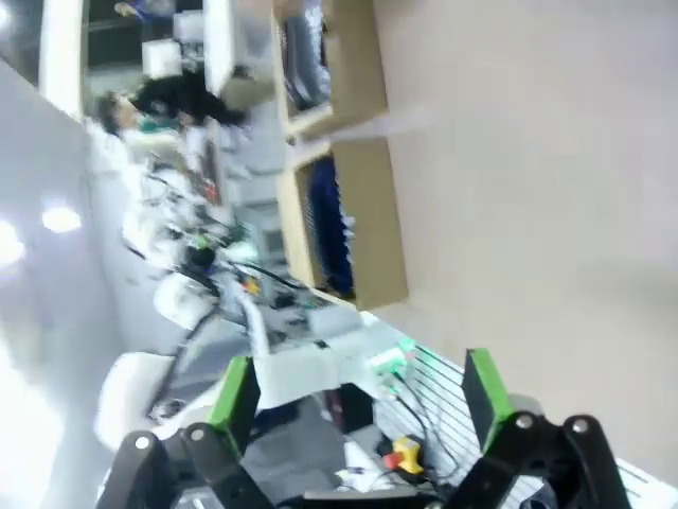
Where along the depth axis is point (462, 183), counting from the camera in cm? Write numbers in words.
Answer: Forty-one centimetres
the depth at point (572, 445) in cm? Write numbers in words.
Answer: Eight centimetres
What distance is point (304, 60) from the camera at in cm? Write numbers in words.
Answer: Fifty-four centimetres
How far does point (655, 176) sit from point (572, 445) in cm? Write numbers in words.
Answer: Twenty-four centimetres
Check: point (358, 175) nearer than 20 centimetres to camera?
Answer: No
